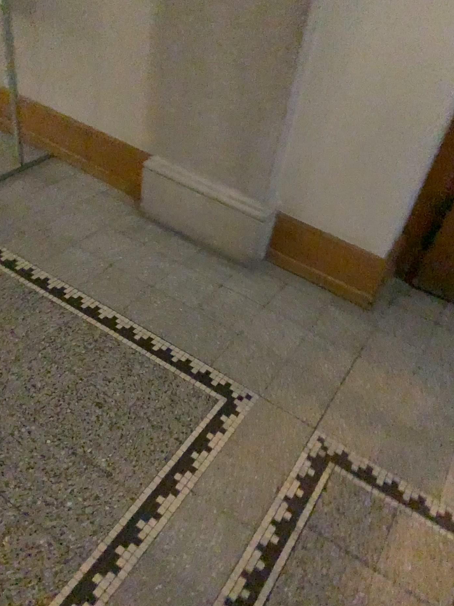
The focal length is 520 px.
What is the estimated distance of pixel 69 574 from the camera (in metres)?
1.22

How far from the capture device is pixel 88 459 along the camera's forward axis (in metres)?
1.45

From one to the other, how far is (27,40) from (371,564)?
98.9 inches

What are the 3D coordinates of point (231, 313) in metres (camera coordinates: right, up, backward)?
(0.02, -0.04, -2.00)

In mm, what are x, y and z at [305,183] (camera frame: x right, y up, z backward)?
(311, 474, -2054)

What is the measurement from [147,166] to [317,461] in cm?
142

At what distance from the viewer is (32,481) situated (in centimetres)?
137

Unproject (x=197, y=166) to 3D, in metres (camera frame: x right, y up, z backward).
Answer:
(-0.12, 0.56, -2.13)

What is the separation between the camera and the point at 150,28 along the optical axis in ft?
6.48

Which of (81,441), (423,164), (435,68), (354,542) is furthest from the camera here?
(423,164)

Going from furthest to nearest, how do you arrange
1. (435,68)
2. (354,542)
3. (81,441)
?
(435,68) > (81,441) > (354,542)

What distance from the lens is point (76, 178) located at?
8.40 feet

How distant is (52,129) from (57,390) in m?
1.53

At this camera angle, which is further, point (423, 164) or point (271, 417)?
point (423, 164)

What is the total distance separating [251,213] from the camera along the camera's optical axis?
2.10 m

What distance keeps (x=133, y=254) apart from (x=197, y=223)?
31 cm

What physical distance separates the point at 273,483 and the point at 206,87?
140 cm

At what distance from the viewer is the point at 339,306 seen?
215 centimetres

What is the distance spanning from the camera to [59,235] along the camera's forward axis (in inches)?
86.4

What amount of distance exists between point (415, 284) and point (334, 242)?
18.2 inches

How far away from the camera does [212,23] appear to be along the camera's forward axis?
5.89ft

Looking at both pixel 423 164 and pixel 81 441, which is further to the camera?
pixel 423 164

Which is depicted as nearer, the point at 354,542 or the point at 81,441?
the point at 354,542
